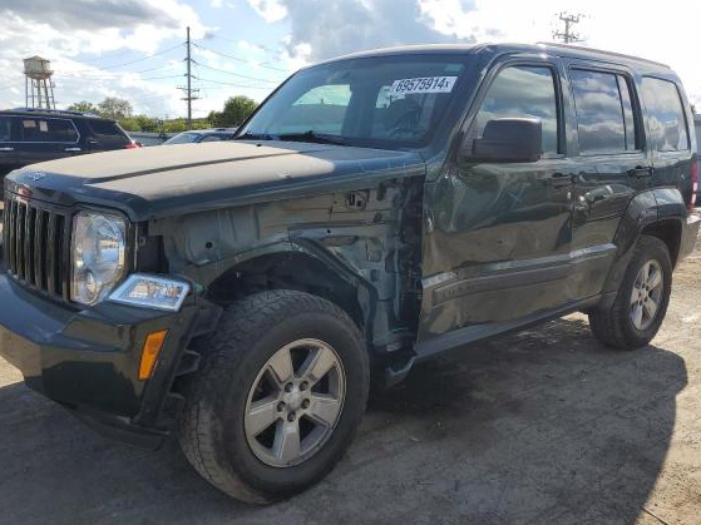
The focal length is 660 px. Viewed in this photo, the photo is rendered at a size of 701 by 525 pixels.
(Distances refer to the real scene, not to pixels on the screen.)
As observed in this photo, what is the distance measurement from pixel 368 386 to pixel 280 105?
209 centimetres

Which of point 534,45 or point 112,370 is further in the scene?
point 534,45

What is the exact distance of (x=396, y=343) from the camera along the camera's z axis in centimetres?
335

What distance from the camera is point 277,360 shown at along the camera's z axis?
106 inches

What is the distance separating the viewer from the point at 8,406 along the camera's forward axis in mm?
3701

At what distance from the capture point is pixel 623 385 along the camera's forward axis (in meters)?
4.40

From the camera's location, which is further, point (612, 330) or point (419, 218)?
point (612, 330)

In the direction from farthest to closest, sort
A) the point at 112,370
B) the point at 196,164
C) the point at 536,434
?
the point at 536,434 > the point at 196,164 > the point at 112,370

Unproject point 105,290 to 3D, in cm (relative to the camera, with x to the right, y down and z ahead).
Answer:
(-94, 11, 253)

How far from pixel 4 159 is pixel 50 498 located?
371 inches

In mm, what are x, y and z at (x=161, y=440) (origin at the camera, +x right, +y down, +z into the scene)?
(-709, 667, 2475)

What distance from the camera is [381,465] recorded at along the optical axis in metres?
3.22

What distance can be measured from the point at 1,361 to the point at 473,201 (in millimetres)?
3226

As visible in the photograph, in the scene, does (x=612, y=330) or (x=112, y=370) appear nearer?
(x=112, y=370)

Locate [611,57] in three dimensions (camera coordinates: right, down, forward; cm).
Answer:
(178, -140, 457)

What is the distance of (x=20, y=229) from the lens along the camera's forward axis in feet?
9.85

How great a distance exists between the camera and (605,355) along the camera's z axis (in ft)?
16.4

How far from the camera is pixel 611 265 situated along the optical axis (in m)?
4.57

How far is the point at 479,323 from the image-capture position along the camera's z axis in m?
3.70

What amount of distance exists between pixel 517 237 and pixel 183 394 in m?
2.08

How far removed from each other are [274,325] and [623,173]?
2.95 m

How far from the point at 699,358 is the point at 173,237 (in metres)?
4.15

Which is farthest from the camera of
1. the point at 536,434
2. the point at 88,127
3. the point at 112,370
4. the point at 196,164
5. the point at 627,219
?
the point at 88,127
